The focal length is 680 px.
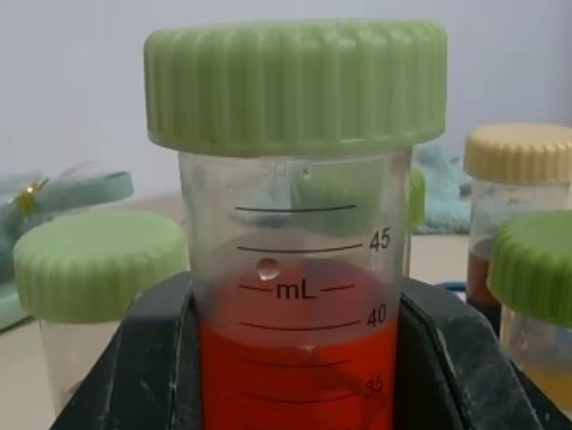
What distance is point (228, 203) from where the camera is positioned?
0.247 feet

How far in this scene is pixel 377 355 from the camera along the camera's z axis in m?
0.080

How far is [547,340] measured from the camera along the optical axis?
0.131 metres

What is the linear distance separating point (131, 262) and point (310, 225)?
0.068 meters

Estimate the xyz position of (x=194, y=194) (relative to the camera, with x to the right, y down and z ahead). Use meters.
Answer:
(-0.011, -0.002, 0.079)

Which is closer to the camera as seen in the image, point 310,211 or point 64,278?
point 310,211

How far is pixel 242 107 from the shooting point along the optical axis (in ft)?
0.220

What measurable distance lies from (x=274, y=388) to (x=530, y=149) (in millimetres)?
145

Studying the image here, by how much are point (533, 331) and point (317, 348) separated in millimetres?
71

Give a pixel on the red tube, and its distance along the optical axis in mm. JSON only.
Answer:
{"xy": [295, 393], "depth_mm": 78}

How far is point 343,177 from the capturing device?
7.3cm

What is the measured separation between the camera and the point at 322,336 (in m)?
0.076

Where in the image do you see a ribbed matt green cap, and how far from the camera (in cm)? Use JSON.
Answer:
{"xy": [295, 83], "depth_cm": 6.6}

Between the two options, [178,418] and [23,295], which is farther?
[23,295]

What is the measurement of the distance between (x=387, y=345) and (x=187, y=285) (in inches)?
1.09

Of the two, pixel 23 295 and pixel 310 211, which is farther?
pixel 23 295

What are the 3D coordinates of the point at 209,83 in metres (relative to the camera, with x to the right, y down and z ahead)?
(-0.008, -0.013, 0.067)

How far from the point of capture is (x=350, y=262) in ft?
0.248

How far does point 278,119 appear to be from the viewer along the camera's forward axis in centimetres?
6.7
